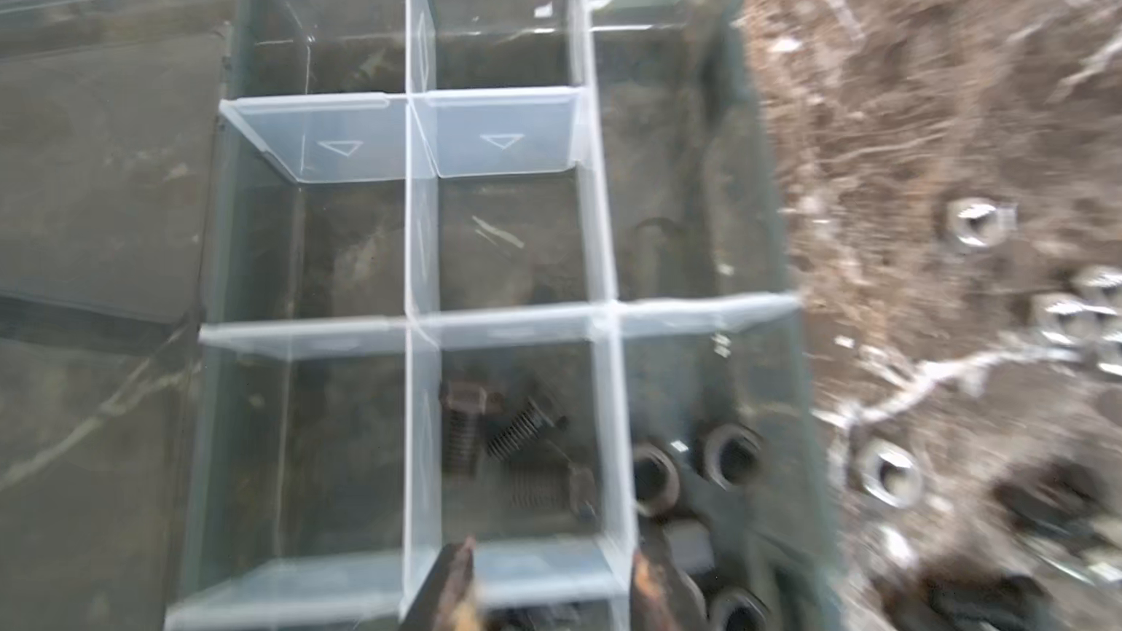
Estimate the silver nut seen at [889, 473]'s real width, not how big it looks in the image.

~0.029 m.

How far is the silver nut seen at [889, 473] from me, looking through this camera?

~0.196 m.

